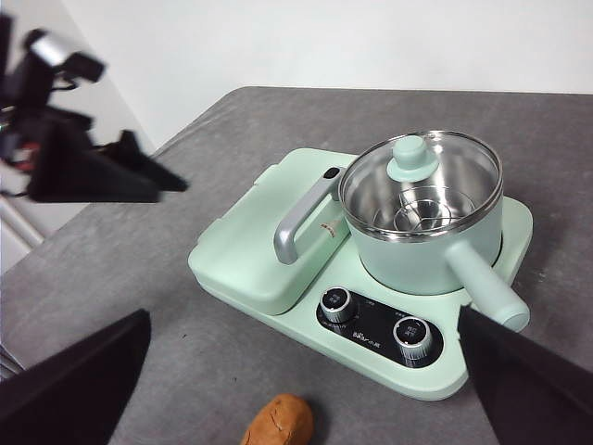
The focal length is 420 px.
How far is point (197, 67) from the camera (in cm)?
119.4
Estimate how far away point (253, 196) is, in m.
0.584
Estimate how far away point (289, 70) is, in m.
1.003
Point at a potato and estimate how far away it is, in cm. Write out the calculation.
Position in the image: (283, 422)
Opposite edges: (254, 419), (312, 419)
Size in pixels = 312 − 254 = 58 px
Real size ≈ 5.5 cm
Depth = focal length × real size ÷ size in pixels = 420 × 5.5 ÷ 58 = 39.8 cm
